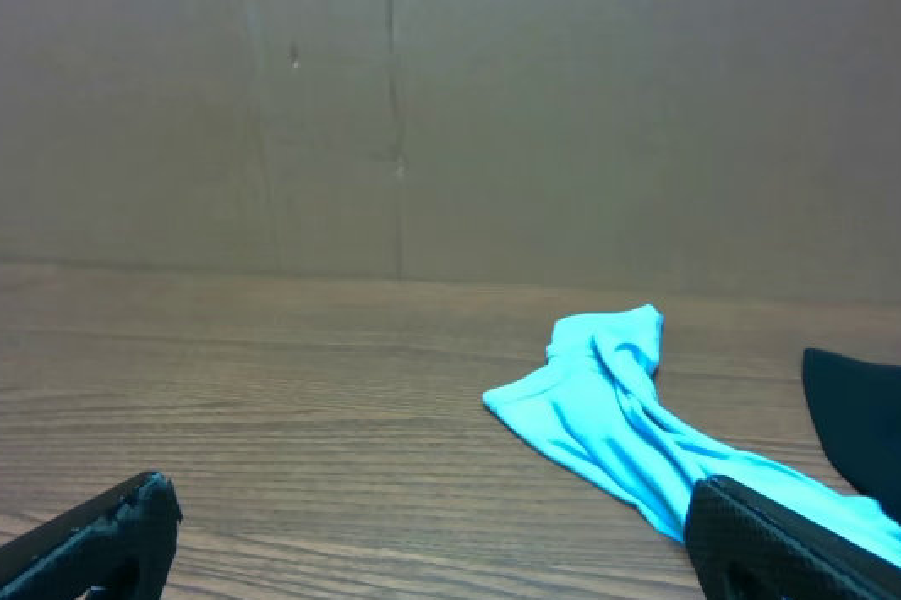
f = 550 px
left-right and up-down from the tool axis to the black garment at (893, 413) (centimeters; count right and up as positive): (33.2, -16.5)
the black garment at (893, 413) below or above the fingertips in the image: above
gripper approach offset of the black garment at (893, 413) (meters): 0.254
